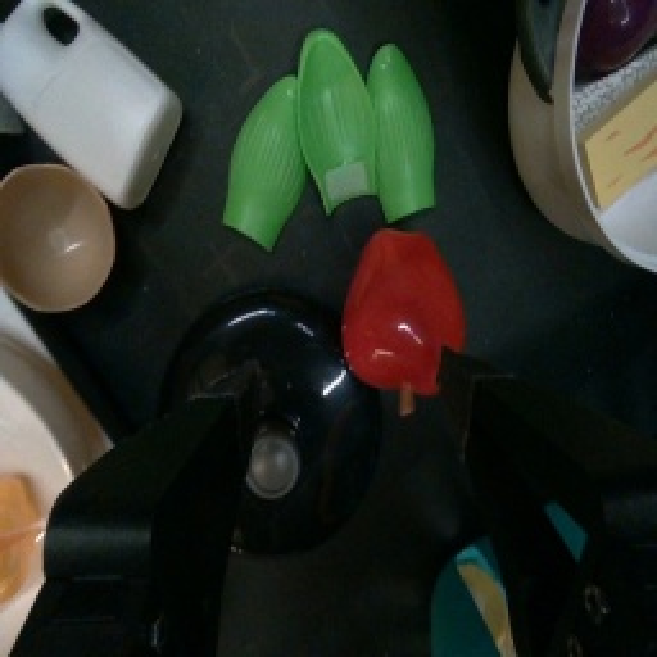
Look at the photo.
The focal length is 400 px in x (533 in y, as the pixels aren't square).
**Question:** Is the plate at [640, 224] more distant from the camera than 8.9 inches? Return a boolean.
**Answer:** False

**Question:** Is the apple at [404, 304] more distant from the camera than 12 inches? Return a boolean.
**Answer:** False

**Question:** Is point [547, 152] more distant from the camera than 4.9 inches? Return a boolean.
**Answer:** True

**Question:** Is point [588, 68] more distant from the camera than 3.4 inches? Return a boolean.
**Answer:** True

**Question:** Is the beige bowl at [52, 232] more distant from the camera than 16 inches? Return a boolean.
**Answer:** False

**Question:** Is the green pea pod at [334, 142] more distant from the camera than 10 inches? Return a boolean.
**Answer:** False

